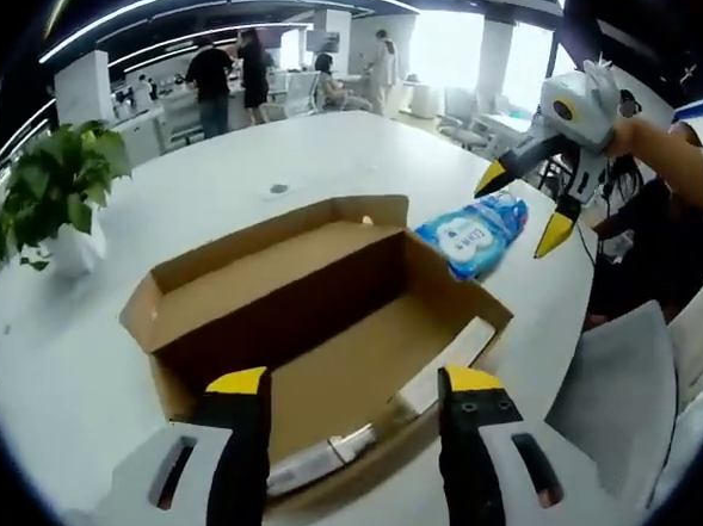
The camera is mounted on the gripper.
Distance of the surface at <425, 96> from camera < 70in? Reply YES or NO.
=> NO
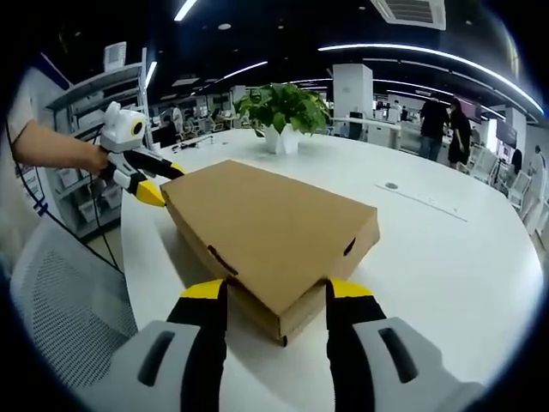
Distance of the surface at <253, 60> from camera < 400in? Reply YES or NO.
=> YES
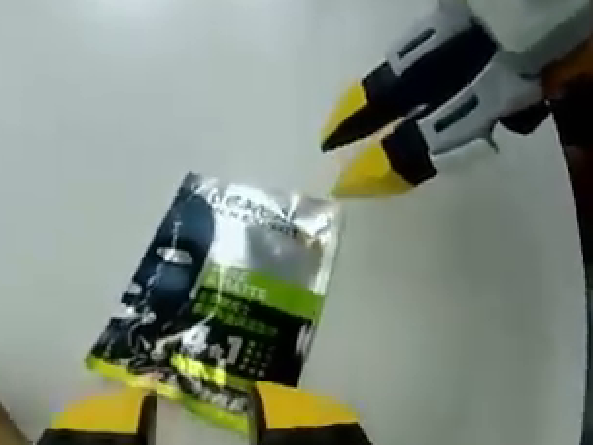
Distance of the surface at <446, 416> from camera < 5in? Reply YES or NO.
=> NO
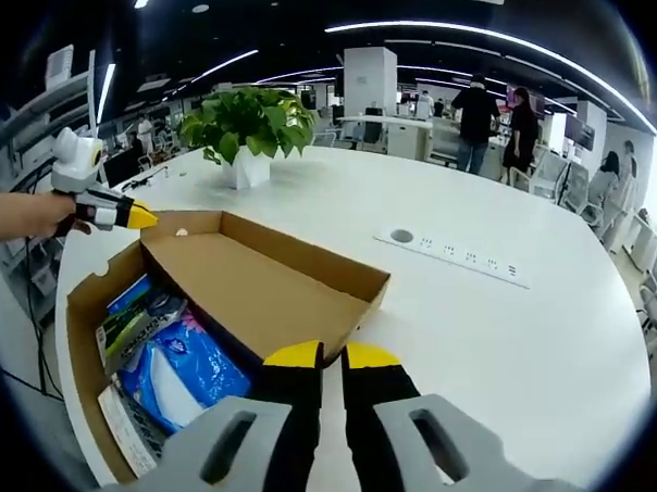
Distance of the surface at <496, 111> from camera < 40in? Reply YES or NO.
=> NO
